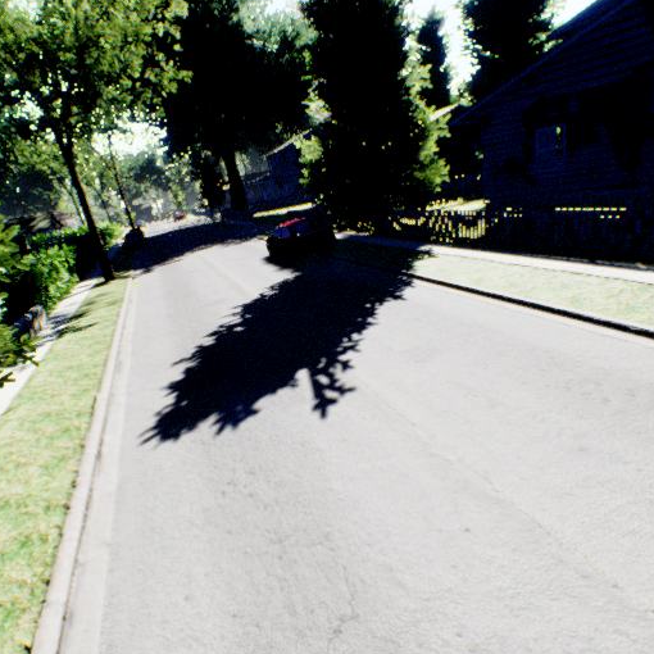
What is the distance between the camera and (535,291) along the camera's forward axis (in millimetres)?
9580

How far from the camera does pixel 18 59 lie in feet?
62.9

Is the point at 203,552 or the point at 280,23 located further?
the point at 280,23

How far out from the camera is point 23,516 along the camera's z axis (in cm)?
494

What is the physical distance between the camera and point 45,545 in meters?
4.42

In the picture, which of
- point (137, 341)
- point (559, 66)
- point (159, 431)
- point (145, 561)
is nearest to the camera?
point (145, 561)

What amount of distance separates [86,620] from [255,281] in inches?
524

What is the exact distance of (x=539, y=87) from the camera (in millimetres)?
15569

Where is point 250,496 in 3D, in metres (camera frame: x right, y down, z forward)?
(-0.93, 2.04, 4.86)

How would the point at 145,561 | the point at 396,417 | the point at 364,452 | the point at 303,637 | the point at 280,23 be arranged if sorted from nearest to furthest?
1. the point at 303,637
2. the point at 145,561
3. the point at 364,452
4. the point at 396,417
5. the point at 280,23

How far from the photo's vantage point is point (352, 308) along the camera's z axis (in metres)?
11.0

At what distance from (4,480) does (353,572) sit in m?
5.40

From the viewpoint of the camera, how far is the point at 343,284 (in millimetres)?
13513

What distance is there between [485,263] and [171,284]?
1362 cm

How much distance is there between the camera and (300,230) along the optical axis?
59.4 ft

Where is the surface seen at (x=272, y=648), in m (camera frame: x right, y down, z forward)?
(-0.44, 2.56, 3.24)

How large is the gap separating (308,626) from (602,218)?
11571mm

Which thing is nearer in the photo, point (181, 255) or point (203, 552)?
point (203, 552)

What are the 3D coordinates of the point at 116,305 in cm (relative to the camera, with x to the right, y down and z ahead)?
(-853, -85, 1593)

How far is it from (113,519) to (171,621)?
5.89ft

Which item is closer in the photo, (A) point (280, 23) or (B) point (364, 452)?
(B) point (364, 452)

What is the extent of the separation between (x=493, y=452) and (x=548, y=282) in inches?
253

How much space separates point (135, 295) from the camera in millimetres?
17852
